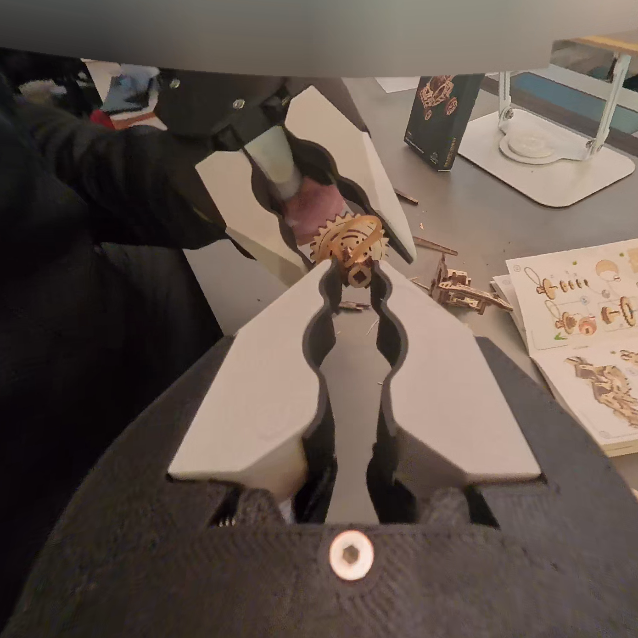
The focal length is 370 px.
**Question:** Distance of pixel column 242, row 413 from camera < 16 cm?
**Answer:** yes

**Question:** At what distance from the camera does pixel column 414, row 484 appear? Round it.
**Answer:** about 7 cm

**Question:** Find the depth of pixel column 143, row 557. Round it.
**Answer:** about 6 cm

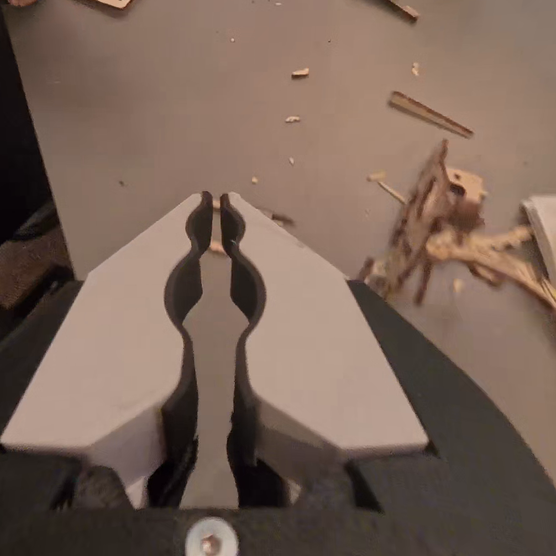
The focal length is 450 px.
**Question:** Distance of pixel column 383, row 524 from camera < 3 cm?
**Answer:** no

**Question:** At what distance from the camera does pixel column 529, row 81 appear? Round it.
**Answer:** about 29 cm

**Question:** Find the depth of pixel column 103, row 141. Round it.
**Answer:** about 28 cm

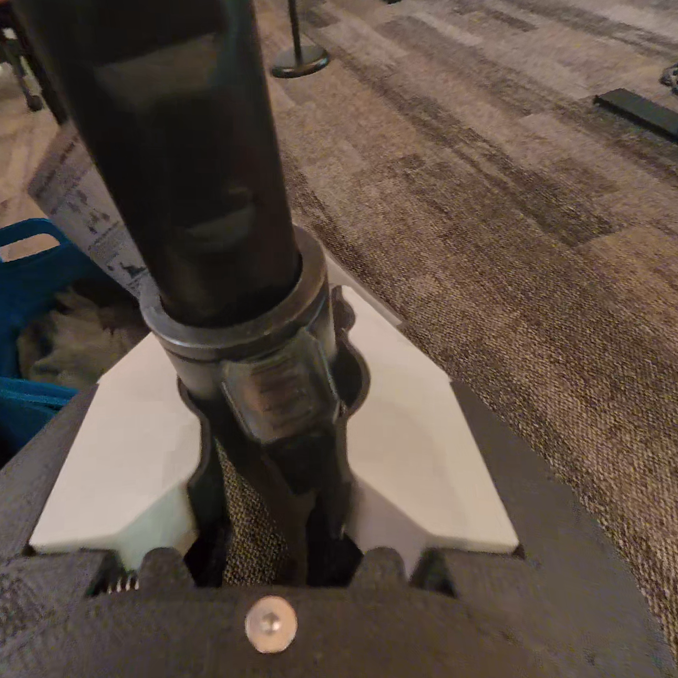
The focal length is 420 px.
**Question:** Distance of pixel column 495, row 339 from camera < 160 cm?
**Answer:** yes

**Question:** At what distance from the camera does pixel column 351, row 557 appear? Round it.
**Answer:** about 16 cm

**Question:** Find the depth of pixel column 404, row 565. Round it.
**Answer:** about 7 cm

